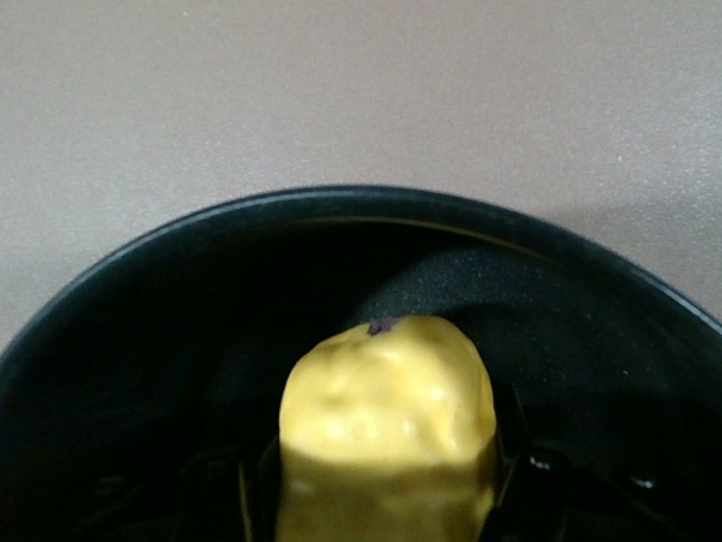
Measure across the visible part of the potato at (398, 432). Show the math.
Actual span ≈ 4.6 cm
Opposite edges: (279, 432), (495, 432)
Span in pixels = 495 - 279 = 216 px
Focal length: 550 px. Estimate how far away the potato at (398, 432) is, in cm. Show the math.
Distance = focal length * actual span / span in pixels = 550 * 4.6 / 216 = 11.7 cm
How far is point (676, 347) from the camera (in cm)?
13.3
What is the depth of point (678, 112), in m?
0.157
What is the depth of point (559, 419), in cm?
14.8
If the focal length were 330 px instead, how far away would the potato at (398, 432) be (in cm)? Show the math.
Distance = focal length * actual span / span in pixels = 330 * 4.6 / 216 = 7.0 cm
